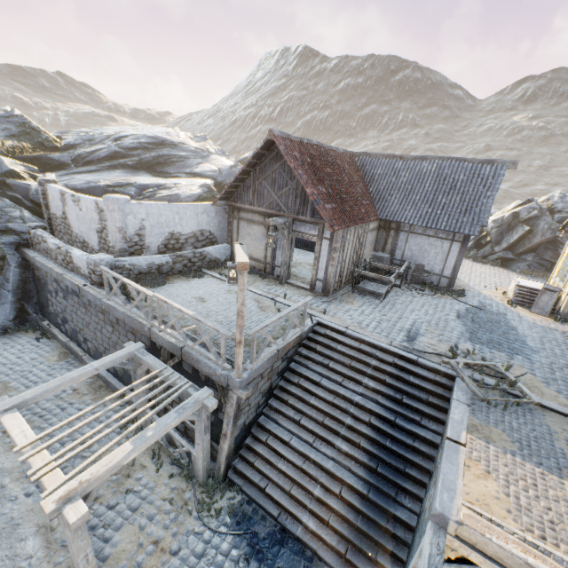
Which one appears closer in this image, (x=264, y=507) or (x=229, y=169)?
(x=264, y=507)

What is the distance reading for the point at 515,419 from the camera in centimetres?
662

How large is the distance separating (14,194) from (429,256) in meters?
21.3

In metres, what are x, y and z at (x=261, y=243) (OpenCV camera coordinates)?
(-1.05, -1.87, 13.12)

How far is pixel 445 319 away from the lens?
11.0 m

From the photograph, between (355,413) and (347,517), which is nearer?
(347,517)

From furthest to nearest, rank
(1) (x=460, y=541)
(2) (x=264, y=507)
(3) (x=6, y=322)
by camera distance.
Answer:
(3) (x=6, y=322), (2) (x=264, y=507), (1) (x=460, y=541)

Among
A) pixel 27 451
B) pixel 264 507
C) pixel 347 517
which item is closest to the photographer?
pixel 27 451

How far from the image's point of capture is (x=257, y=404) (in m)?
8.20

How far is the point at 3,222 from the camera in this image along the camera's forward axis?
13.5 metres

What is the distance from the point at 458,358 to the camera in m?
8.53

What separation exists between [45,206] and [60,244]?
10.5ft

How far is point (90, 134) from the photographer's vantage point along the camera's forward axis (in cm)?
2409

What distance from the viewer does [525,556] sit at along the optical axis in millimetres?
4094

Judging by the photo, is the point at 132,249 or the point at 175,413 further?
the point at 132,249

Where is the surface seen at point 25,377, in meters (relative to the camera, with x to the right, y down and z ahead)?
(-9.61, 3.48, 10.55)

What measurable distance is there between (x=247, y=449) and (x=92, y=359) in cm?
739

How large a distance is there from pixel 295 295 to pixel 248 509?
7144mm

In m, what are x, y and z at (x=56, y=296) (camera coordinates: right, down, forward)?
(-10.08, 0.57, 12.58)

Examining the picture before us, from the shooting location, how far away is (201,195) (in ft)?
55.0

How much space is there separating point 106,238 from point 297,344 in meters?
8.56

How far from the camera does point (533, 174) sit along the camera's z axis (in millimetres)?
56406

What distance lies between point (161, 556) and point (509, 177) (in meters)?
74.3
